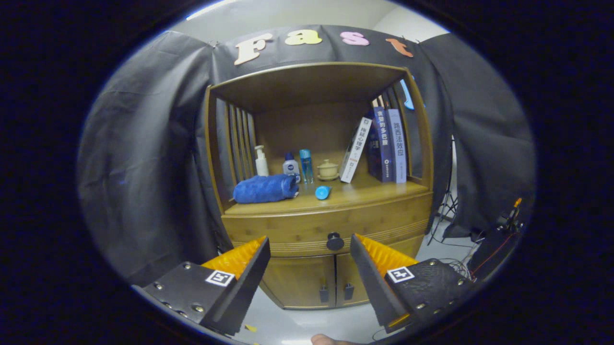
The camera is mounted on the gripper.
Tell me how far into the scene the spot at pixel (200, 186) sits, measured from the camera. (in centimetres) 66.5 cm
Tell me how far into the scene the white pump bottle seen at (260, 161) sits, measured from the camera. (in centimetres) 56.6 cm
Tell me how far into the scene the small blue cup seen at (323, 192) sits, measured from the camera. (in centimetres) 36.7 cm
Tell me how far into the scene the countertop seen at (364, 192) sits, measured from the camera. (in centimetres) 38.4 cm
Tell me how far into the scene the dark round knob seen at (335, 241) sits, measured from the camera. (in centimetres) 27.5 cm
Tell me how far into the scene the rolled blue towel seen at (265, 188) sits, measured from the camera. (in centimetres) 38.7 cm
